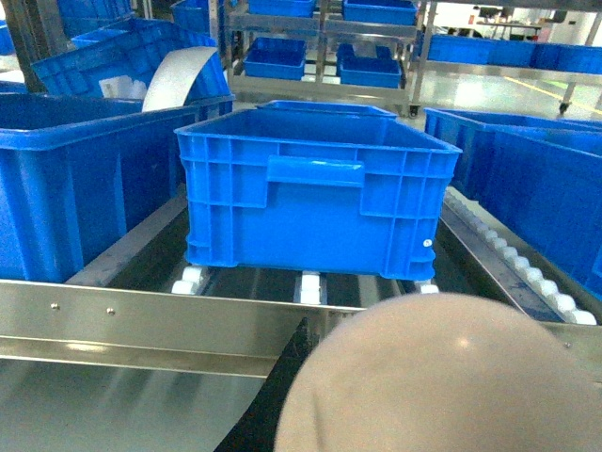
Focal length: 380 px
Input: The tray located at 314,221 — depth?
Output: 17 inches
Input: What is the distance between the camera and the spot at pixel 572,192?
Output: 21 inches
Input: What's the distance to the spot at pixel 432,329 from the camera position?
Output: 3 inches
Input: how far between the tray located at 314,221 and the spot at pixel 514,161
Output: 18 inches
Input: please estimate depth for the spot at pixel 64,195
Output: 15 inches
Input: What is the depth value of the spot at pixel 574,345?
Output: 15 inches
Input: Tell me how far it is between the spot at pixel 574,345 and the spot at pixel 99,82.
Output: 36 inches
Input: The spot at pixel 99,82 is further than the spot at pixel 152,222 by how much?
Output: 10 inches
